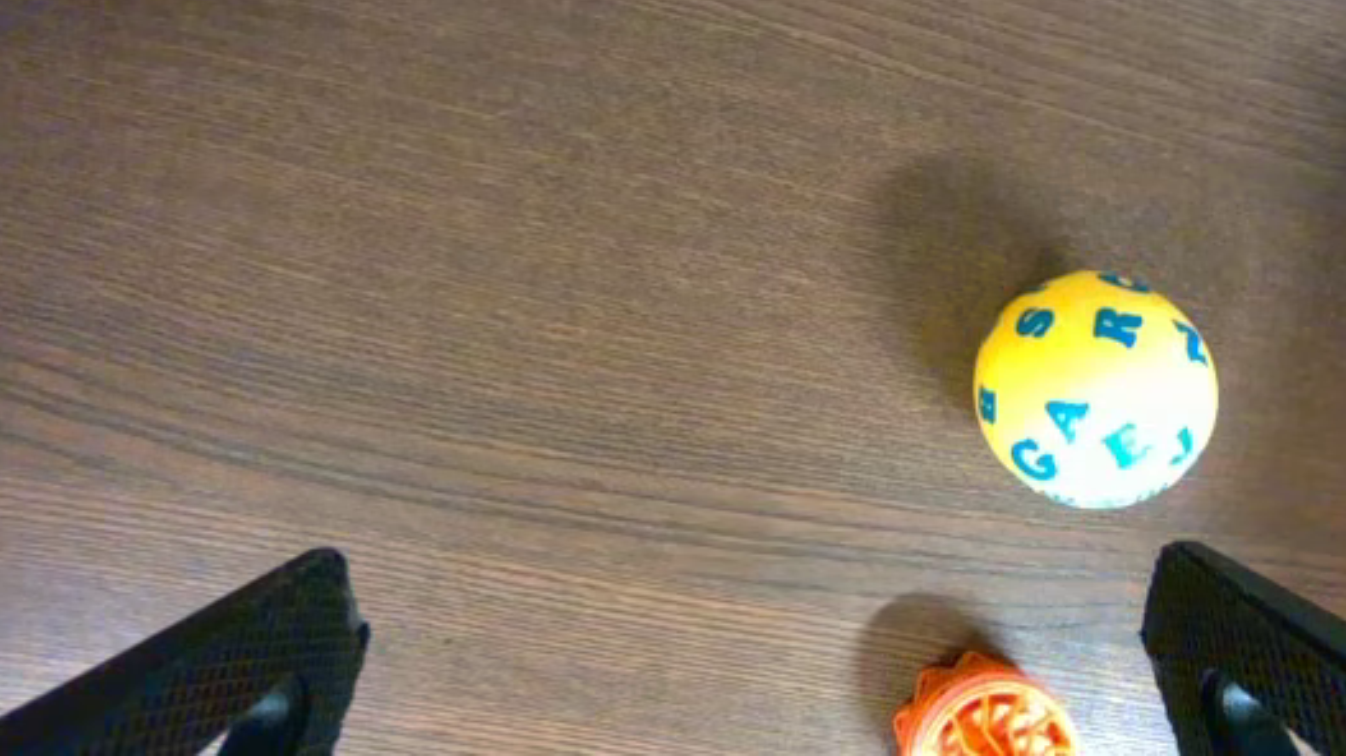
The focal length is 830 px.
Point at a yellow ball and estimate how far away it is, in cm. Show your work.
Pixel: (1096, 376)
Opposite edges: (1010, 305), (1181, 476)
Apparent size = sqrt((1181 - 1010)^2 + (476 - 305)^2) = 242 px
Physical size ≈ 6.2 cm
Distance from the camera = focal length * physical size / apparent size = 830 * 6.2 / 242 = 21.3 cm
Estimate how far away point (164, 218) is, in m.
0.242
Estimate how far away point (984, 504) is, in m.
0.269
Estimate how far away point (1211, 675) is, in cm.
8.3
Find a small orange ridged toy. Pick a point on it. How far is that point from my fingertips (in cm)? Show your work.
Where the fingertips would meet: at (754, 592), depth ≈ 9.5 cm
Small orange ridged toy: at (982, 713), depth ≈ 24.1 cm
Forward = object depth - fingertip depth = 24.1 - 9.5 = 14.6 cm
Right of the fingertips ≈ 6.5 cm
Down from the fingertips ≈ 8.7 cm
Distance = sqrt(forward^2 + right^2 + down^2) = sqrt(14.6^2 + 6.5^2 + 8.7^2) = 18.2 cm
